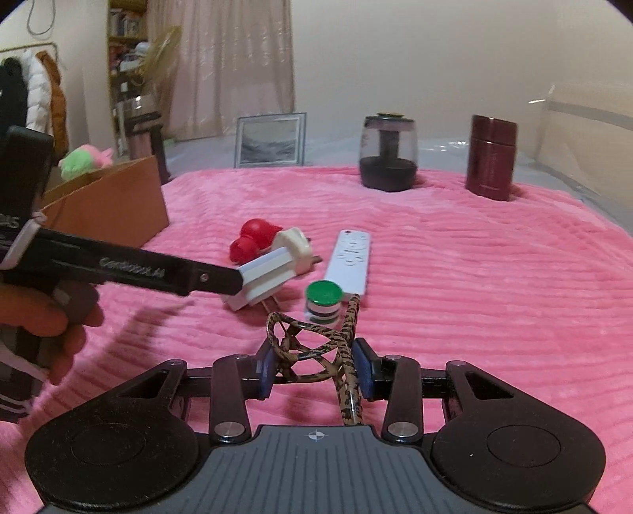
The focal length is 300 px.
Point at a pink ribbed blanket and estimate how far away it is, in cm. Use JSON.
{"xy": [522, 288], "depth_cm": 27.8}
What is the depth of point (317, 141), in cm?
115.2
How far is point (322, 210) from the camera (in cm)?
45.8
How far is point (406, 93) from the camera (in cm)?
109.2
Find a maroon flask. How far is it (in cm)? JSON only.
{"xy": [493, 138], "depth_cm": 49.1}
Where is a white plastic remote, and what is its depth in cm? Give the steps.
Pixel: (348, 265)
Endpoints: (329, 263), (368, 267)
Span in pixels = √((368 − 329)² + (267 − 263)²) = 39 px
True span ≈ 4.0 cm
Distance from the camera = focal length × true span ÷ span in pixels = 300 × 4.0 ÷ 39 = 30.8 cm
